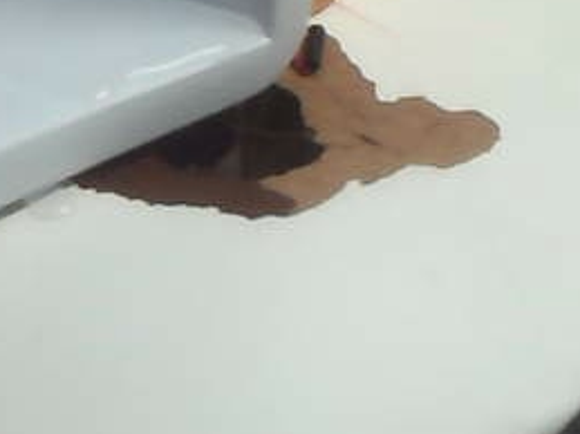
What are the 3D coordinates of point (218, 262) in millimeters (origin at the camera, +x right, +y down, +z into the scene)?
(-15, 10, 213)

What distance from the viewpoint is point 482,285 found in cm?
21.1

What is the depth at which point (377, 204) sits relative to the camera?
0.229 metres

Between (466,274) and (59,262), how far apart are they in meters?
0.083

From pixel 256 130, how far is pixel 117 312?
0.065m

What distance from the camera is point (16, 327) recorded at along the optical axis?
19.9cm

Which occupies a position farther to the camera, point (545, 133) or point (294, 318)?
point (545, 133)

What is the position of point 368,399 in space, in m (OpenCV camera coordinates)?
(0.014, 0.034, 0.188)

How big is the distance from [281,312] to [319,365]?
16 mm

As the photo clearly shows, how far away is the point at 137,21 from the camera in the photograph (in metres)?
0.243

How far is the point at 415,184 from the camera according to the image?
0.235 meters

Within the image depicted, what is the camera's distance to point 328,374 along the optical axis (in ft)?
0.630

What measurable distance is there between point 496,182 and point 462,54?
0.054m

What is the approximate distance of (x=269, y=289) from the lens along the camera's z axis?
208mm

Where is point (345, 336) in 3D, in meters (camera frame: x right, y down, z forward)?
(0.011, 0.024, 0.199)

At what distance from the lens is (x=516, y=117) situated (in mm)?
257

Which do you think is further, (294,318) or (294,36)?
(294,36)

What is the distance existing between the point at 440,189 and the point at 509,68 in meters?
0.058

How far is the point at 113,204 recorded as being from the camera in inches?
8.86

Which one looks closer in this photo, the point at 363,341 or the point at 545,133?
the point at 363,341
